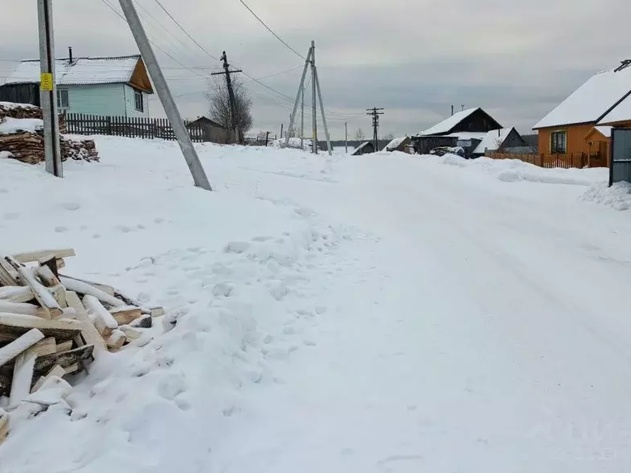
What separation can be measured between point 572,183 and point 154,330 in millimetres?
17480

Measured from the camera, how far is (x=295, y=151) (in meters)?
28.4

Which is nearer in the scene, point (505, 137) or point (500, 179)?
point (500, 179)

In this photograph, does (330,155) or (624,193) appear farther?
(330,155)

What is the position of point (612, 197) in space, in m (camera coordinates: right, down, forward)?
(6.96, -0.90, 10.98)

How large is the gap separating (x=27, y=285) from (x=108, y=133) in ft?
76.9

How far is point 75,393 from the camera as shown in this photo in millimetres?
3435

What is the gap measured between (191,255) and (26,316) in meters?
2.81

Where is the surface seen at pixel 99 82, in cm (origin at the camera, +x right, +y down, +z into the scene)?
(-1461, -1050, 3356)

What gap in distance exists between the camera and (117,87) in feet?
111

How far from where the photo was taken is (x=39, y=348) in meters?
3.44

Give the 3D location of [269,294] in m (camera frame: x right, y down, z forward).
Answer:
(-0.48, 0.61, 5.30)

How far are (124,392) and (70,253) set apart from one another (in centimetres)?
189

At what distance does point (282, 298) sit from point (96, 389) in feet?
7.43

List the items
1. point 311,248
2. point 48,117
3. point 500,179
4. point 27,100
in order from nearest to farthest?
point 311,248
point 48,117
point 500,179
point 27,100

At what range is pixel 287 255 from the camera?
21.5 feet

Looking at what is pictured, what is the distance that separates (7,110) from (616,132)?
14380 mm

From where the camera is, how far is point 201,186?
10.4m

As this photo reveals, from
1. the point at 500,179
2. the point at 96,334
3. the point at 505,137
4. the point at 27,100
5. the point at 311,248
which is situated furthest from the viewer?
the point at 505,137

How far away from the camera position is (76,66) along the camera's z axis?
35498 mm

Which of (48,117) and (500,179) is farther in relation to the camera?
(500,179)

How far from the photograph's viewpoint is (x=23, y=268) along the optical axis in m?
4.06

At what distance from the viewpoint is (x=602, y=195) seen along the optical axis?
11570 mm
